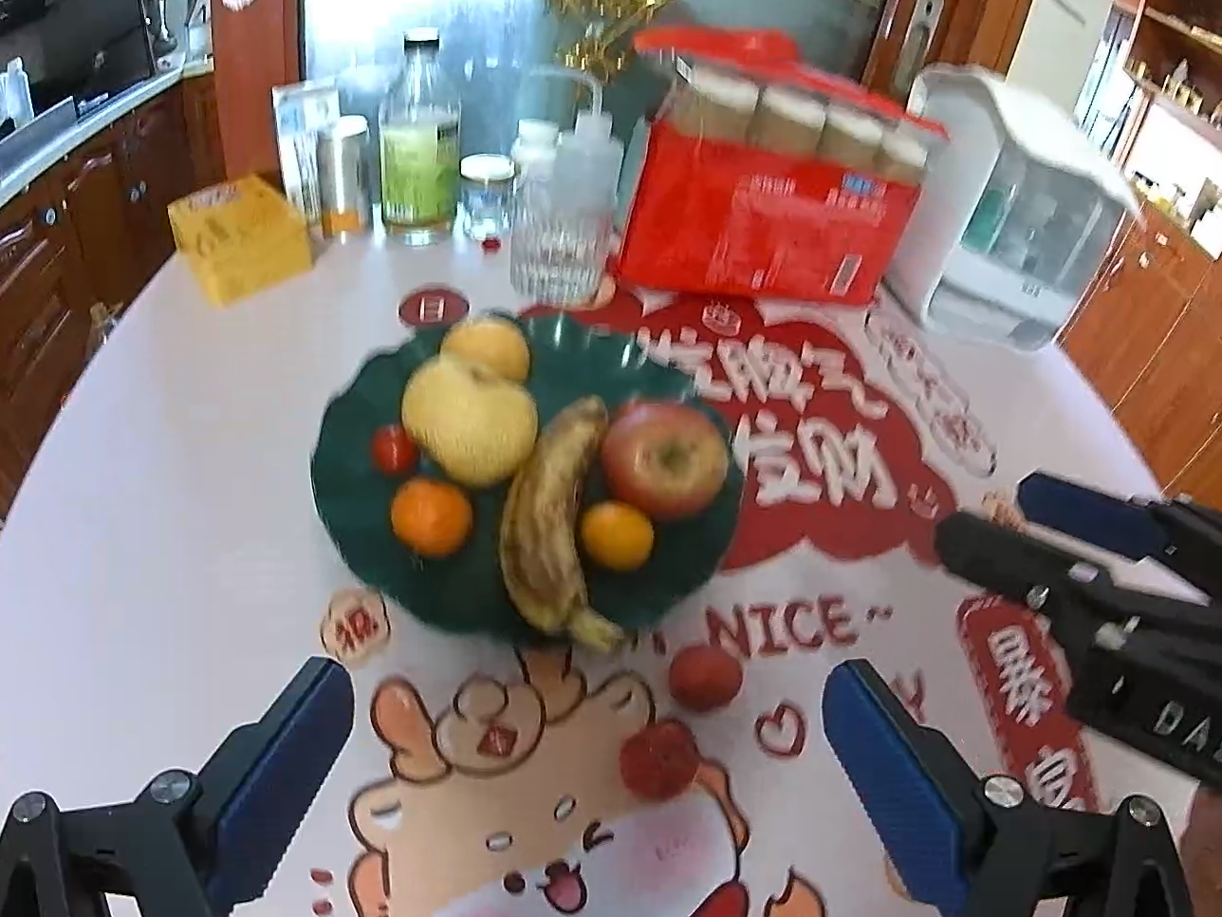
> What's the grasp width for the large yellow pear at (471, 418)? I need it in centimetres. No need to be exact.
7
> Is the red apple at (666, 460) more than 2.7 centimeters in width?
Yes.
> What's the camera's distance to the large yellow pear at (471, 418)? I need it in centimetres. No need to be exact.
27
